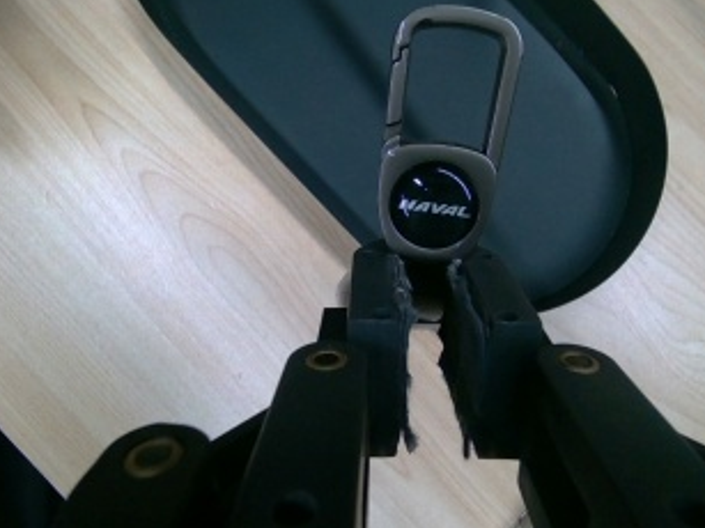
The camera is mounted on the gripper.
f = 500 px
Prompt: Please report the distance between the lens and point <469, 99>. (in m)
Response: Estimated at 0.251 m.

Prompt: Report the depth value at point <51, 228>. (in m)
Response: Around 0.257 m.

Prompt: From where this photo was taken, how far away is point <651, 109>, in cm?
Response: Around 22.5 cm.

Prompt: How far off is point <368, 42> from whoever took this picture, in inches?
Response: Around 9.9 in.

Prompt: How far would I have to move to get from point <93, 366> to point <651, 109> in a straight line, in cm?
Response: Estimated: 29.7 cm.

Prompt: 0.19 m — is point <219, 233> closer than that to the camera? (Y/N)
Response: N.

